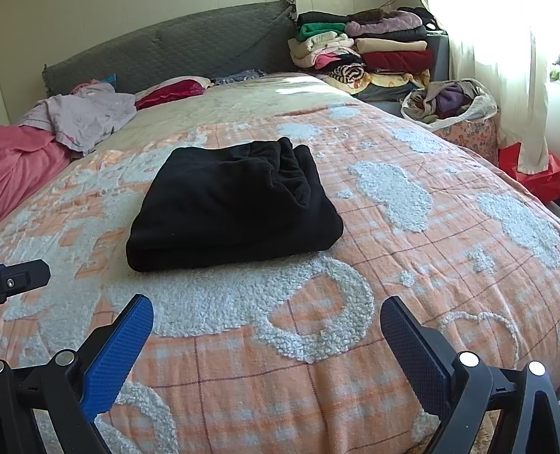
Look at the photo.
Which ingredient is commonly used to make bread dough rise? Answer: Yeast
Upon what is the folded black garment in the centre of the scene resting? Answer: A patterned bedspread on the bed
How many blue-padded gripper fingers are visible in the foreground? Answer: Two
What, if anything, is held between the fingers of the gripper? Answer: Nothing
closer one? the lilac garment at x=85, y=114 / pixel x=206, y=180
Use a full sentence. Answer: Of pixel x=206, y=180 and the lilac garment at x=85, y=114, the one nearer the lens is pixel x=206, y=180.
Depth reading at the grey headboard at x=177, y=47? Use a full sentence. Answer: From where the picture was taken, the grey headboard at x=177, y=47 is about 173.4 centimetres away.
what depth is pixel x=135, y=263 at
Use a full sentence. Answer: The estimated depth of pixel x=135, y=263 from the camera is 26.6 centimetres.
